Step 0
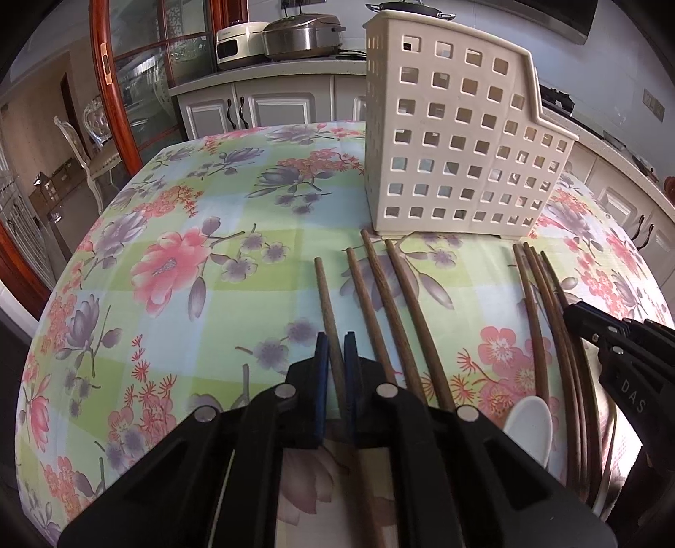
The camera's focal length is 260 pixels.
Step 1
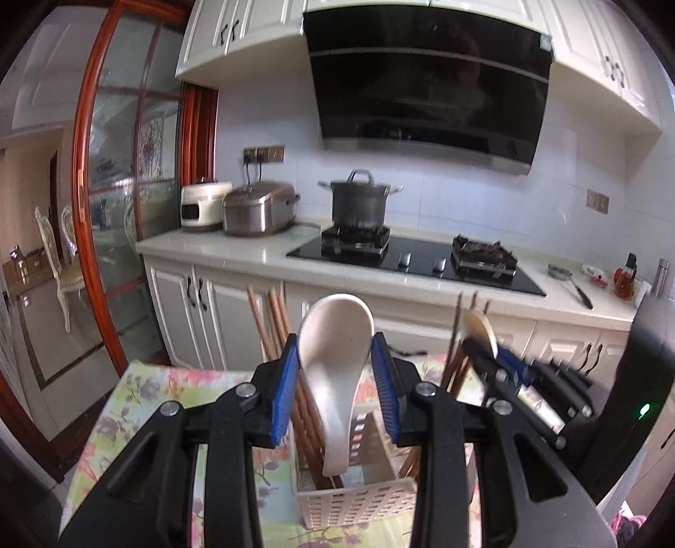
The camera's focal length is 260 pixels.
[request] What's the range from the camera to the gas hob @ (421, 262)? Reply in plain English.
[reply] 0.774 meters or so.
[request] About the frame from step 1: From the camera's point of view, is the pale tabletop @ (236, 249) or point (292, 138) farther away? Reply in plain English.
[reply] The farther one is point (292, 138).
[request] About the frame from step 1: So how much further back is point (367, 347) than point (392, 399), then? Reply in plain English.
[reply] Approximately 0.052 meters.
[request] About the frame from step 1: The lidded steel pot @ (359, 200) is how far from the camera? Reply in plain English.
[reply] Around 0.806 meters.
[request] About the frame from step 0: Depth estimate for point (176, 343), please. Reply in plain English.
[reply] 0.131 meters.
